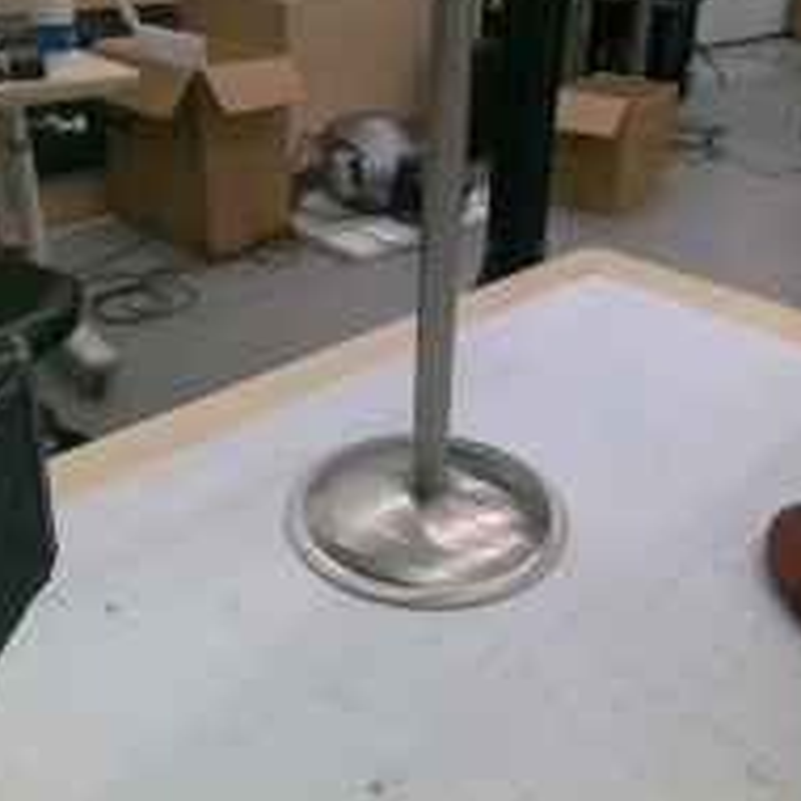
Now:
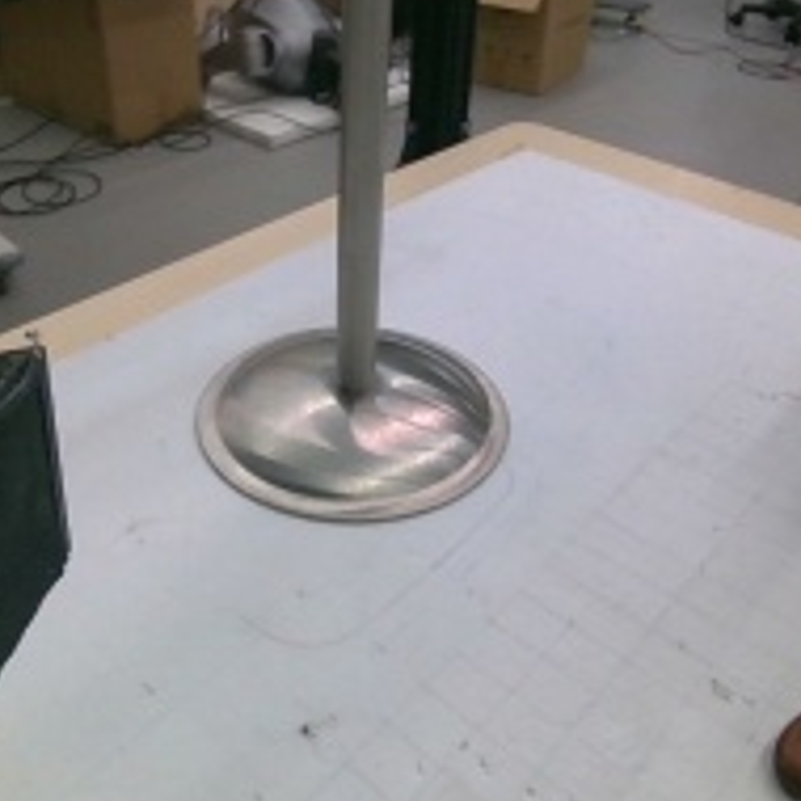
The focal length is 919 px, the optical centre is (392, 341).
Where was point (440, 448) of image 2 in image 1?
[504, 546]
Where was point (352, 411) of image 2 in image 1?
[424, 509]
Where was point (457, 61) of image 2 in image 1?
[534, 183]
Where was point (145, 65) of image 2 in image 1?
[241, 186]
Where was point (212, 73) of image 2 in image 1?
[303, 193]
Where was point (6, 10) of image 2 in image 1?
[117, 136]
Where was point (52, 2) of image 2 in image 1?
[159, 128]
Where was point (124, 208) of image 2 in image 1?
[216, 318]
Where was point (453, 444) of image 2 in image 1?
[515, 543]
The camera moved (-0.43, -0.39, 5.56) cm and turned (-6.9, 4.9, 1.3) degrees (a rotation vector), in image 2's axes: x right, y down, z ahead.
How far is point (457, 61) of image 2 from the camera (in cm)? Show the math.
Match in image 1: (534, 183)
Lens distortion: small
With the camera's turn undone = (534, 183) rotated by (6.9, -4.9, -1.3) degrees = (452, 66)
Parallax in x = 452 - 457 = -5 px, too small to triangulate
Depth by eye ~ 157.9 cm
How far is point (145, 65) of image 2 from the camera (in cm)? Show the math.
Match in image 1: (241, 186)
Lens distortion: small
With the camera's turn undone = (241, 186) rotated by (6.9, -4.9, -1.3) degrees = (148, 70)
Parallax in y = 70 - 65 = 5 px, too small to triangulate
Depth by eye ~ 239.4 cm
